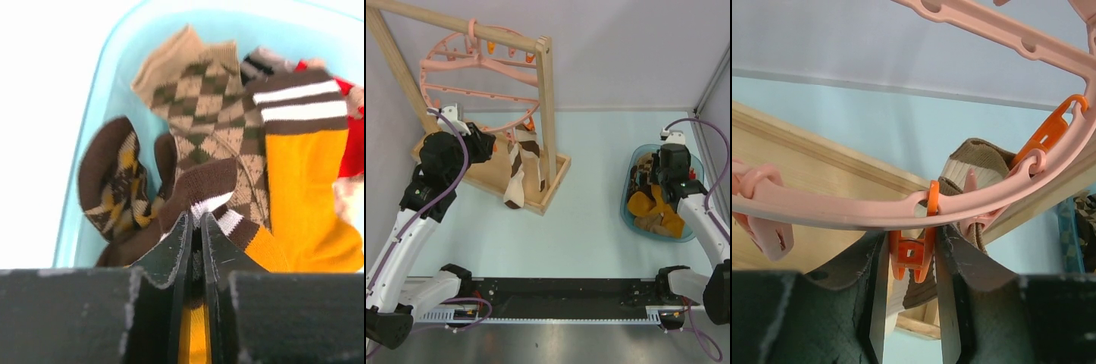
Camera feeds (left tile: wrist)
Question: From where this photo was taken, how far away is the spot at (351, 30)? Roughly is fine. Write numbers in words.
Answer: Nine inches.

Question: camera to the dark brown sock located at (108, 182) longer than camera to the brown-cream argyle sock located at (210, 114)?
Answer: No.

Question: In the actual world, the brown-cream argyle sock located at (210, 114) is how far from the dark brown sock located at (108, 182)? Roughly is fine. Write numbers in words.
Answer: Four inches.

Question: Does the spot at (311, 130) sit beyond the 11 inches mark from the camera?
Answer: No.

